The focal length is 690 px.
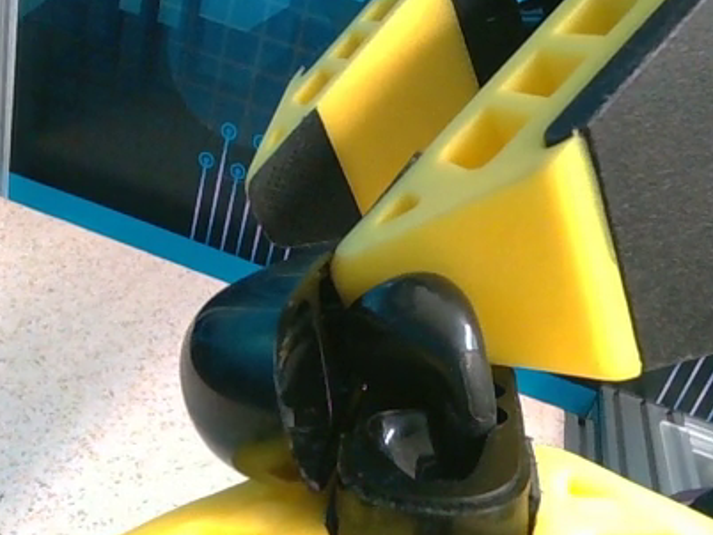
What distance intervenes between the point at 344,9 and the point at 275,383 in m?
0.626

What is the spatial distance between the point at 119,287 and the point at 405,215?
2.037 ft

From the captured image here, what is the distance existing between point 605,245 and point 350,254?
3.2 cm

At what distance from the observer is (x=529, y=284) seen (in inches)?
3.29

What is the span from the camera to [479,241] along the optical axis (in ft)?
0.272

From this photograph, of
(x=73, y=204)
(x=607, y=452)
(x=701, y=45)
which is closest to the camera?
(x=701, y=45)

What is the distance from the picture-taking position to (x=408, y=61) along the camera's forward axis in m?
0.141

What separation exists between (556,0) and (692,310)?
86 millimetres

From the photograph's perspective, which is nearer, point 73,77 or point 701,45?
point 701,45

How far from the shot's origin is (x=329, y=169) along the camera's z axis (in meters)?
0.140

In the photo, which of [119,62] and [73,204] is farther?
[73,204]

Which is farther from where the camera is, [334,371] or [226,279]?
[226,279]

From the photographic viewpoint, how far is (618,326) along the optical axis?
0.275 feet

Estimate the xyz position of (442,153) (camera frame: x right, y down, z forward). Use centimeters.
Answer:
(1.2, -1.5, 9.2)

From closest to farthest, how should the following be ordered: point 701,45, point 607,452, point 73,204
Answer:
1. point 701,45
2. point 607,452
3. point 73,204

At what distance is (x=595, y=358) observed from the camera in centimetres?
8.6

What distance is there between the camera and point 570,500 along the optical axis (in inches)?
3.10

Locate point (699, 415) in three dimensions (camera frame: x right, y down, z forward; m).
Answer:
(0.360, 0.156, 0.698)

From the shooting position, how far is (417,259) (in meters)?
0.087

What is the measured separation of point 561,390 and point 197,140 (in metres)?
0.467

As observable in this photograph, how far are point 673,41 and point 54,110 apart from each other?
2.666 ft

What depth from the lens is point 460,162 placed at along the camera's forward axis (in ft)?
0.300

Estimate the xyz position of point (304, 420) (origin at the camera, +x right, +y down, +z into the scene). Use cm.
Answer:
(-0.6, 1.7, 7.9)
